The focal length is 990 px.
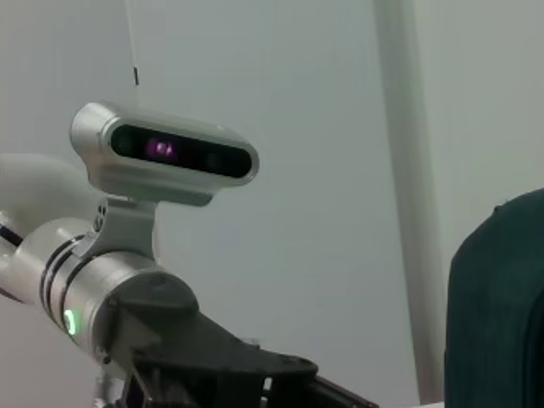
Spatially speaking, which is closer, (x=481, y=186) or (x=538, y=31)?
(x=538, y=31)

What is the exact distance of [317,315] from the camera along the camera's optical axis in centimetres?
150.3

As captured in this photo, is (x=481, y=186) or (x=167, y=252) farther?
(x=167, y=252)

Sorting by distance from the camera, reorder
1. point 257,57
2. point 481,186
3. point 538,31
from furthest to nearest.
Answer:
1. point 257,57
2. point 481,186
3. point 538,31

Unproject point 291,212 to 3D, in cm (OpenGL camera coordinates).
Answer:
(2.9, -1.4, -149.0)

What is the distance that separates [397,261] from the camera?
1.488 m

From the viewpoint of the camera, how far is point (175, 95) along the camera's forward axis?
1484 mm

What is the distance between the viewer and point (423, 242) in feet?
4.842

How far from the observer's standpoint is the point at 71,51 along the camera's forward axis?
1.485 metres

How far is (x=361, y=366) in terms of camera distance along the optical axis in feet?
4.943

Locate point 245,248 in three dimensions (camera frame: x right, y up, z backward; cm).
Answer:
(-3.9, -6.8, -149.9)

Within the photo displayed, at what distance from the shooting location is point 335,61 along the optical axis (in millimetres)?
1466

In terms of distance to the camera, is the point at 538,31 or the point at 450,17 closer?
the point at 538,31

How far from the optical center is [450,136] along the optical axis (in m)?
1.313

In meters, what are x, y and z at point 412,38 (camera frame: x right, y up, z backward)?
(0.201, 0.238, -1.399)

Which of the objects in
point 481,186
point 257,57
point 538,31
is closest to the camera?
point 538,31

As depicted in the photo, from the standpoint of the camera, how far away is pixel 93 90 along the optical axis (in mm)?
1492

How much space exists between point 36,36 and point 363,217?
552 mm

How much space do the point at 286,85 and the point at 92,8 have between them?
309mm

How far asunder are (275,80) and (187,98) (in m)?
0.134

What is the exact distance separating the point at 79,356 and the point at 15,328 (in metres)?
0.102

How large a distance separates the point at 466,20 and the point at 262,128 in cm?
38.6

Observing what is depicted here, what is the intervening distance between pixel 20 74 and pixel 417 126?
1.930ft
